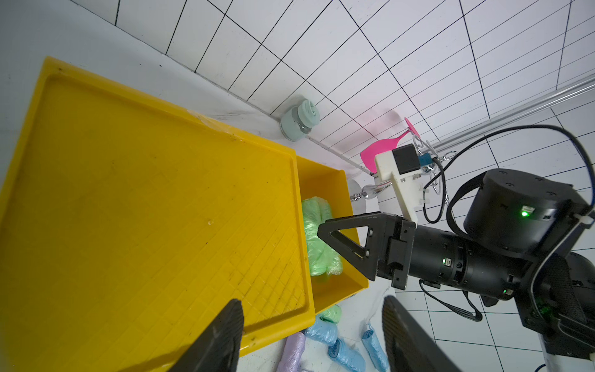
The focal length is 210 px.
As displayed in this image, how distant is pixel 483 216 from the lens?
201 millimetres

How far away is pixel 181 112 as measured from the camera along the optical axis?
0.169m

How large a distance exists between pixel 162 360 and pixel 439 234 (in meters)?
0.262

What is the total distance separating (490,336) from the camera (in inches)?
24.96

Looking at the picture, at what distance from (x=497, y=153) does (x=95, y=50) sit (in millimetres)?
1059

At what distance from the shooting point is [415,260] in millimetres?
225

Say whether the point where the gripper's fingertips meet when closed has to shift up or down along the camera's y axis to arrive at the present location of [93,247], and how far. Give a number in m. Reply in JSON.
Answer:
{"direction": "up", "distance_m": 0.019}

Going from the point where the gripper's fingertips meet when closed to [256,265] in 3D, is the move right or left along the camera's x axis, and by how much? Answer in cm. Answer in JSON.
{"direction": "left", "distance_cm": 4.6}

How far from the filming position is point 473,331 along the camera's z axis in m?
0.663

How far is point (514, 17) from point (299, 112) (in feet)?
1.596

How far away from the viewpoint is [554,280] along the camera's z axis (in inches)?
7.26

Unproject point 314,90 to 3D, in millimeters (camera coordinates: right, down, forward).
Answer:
(19, -238, 553)

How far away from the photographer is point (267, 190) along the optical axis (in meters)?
0.218

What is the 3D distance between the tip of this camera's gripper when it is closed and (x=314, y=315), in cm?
13.5

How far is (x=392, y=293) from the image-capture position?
80.3 centimetres

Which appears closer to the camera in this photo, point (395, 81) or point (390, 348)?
point (390, 348)

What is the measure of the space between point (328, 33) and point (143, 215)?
0.454 m

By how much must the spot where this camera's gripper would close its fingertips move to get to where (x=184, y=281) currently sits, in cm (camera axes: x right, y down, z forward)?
(-8.4, 1.0, 4.7)

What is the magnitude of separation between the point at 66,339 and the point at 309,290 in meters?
0.166

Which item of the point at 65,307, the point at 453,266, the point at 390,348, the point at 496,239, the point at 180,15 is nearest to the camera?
the point at 390,348

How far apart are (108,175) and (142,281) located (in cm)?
6.5

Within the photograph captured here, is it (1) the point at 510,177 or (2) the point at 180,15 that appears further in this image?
(2) the point at 180,15

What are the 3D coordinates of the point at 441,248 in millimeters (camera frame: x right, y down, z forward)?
(143, 61, 223)

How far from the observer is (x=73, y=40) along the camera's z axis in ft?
1.027

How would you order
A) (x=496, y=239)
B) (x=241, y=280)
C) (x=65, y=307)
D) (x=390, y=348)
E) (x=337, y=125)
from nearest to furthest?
1. (x=390, y=348)
2. (x=65, y=307)
3. (x=241, y=280)
4. (x=496, y=239)
5. (x=337, y=125)

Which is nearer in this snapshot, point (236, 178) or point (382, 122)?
point (236, 178)

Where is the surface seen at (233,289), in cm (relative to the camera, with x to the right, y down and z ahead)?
(-5.8, 7.6, 16.5)
